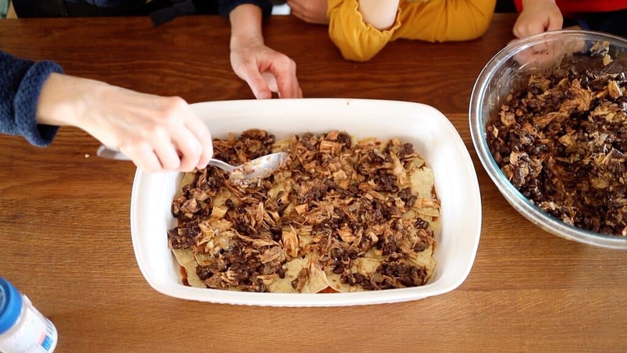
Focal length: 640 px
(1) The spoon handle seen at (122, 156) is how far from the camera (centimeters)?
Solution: 59.2 cm
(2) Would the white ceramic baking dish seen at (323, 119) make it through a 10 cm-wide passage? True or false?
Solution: false
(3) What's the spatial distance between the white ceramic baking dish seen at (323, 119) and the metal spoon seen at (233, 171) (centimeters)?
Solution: 12.1 cm
